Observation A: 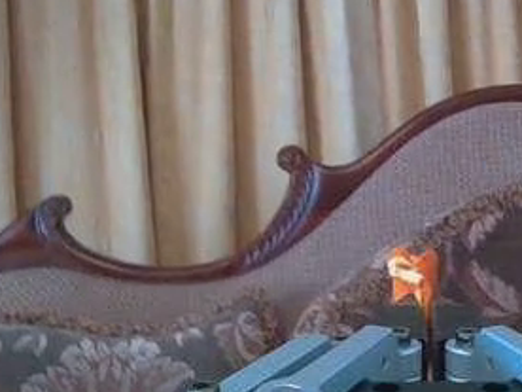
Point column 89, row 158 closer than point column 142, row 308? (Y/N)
N
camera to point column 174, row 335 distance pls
around 158cm
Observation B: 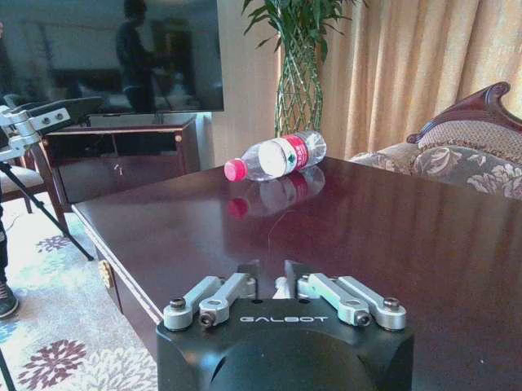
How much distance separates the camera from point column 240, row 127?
around 277cm
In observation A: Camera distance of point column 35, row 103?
around 236cm
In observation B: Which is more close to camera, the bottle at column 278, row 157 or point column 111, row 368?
the bottle at column 278, row 157
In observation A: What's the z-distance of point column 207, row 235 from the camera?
around 233cm
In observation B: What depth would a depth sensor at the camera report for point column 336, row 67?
around 245cm
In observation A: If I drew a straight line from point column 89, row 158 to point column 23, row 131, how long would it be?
around 21cm
